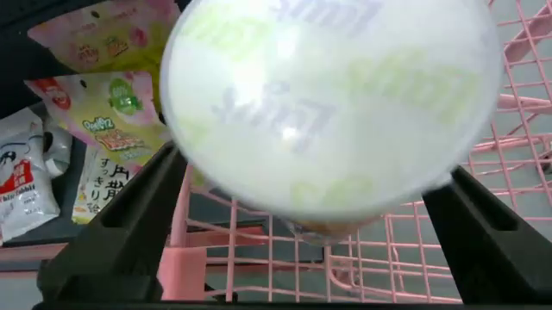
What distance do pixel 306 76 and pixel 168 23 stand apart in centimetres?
29.4

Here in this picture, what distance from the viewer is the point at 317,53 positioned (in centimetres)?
6.2

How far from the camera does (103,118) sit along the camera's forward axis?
0.29 m

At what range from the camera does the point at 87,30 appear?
310 mm

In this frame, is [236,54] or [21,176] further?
[21,176]

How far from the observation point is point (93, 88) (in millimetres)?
274

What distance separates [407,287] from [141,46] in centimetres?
73.5

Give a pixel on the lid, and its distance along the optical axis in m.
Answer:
(328, 102), 0.058 m

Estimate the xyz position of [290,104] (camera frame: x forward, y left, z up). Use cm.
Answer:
(5.9, -0.3, 1.1)

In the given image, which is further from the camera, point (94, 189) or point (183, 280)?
point (94, 189)

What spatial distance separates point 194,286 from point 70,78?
249 millimetres

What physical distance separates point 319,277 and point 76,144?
68.1 centimetres

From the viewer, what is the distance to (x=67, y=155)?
20.87 inches

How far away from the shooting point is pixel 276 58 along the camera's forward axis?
0.06 metres

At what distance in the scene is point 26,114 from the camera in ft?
1.71

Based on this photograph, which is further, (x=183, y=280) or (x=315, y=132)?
(x=183, y=280)

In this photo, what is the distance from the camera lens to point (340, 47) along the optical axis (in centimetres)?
6.1

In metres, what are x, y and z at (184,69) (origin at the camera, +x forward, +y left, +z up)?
(0.065, 0.021, 0.020)
